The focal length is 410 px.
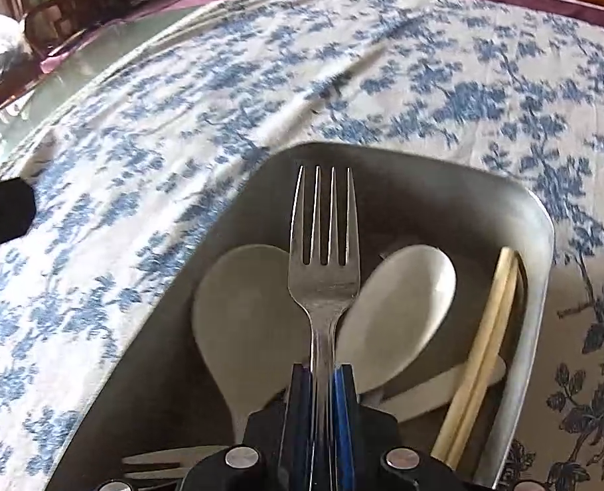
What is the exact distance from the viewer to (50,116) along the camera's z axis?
453 mm

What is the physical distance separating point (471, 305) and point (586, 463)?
87mm

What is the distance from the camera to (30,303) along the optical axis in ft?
0.769

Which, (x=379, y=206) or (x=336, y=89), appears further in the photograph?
(x=336, y=89)

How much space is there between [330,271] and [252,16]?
1.593 feet

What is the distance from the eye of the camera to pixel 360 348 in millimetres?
138

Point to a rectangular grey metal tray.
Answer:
[535,294]

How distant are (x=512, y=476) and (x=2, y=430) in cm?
26.3

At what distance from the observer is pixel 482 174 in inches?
5.83

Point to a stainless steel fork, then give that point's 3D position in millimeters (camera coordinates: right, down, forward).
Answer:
(324,261), at (8, 6, 156)

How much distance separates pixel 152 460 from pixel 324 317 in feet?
0.269

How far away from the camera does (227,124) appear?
0.314 metres

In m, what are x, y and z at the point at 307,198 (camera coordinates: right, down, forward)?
(0.002, -0.020, 0.174)

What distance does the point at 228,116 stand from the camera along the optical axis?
0.322 metres

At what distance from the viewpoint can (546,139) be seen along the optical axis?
23.5cm

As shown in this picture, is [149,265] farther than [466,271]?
Yes

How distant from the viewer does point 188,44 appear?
484 mm

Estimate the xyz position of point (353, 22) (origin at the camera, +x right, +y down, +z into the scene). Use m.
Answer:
(0.056, -0.258, 0.419)

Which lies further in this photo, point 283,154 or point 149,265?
point 149,265
